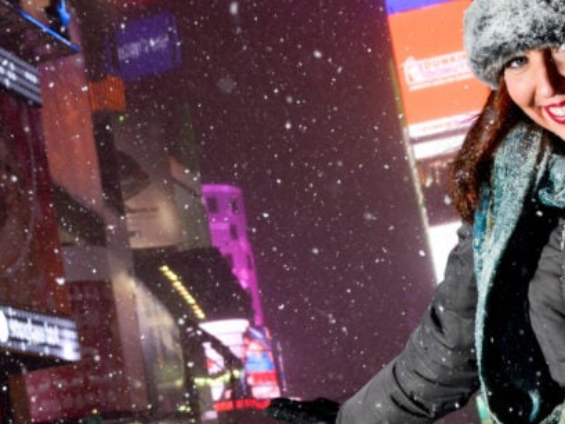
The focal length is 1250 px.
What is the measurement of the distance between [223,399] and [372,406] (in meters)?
73.3

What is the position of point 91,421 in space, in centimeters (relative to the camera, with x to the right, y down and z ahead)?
(-392, 431, 2562)

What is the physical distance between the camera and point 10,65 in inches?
1629

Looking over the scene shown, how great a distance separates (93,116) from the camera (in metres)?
72.9

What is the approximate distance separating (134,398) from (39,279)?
64.4 feet

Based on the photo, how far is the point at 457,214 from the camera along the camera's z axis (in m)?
3.02

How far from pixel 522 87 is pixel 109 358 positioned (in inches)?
2141

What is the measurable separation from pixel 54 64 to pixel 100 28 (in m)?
12.0

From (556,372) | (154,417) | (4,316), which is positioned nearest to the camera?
(556,372)

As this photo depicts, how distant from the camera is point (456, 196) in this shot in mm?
3004

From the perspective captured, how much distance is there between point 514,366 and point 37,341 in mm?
36598

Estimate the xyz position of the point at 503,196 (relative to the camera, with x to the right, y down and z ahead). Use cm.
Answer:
(48, -3, 273)

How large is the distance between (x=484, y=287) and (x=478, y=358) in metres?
0.15

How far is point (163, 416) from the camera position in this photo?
200 feet

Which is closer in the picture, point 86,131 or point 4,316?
point 4,316

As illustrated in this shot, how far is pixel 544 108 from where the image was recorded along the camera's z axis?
8.83 feet

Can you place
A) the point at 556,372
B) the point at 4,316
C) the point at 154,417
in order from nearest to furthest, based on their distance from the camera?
the point at 556,372, the point at 4,316, the point at 154,417

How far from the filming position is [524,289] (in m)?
2.67

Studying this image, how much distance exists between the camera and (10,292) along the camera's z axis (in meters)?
37.9

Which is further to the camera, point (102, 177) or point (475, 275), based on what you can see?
point (102, 177)

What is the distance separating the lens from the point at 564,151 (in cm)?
274

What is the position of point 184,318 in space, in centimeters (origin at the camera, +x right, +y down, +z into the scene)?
(-604, 655, 7690)
